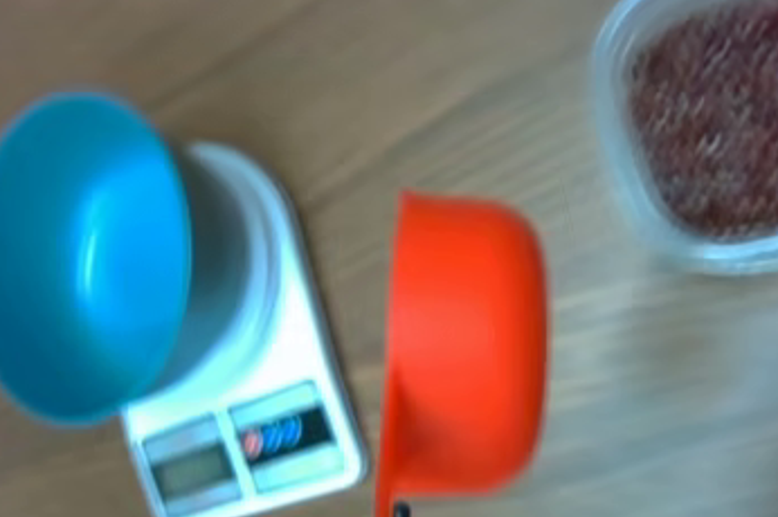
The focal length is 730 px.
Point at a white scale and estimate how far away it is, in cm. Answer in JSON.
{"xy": [243, 434], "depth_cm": 42.0}
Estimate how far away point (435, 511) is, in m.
0.389
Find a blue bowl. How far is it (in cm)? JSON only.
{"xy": [79, 219], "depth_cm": 43.3}
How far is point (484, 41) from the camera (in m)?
0.374
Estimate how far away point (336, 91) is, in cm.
41.4
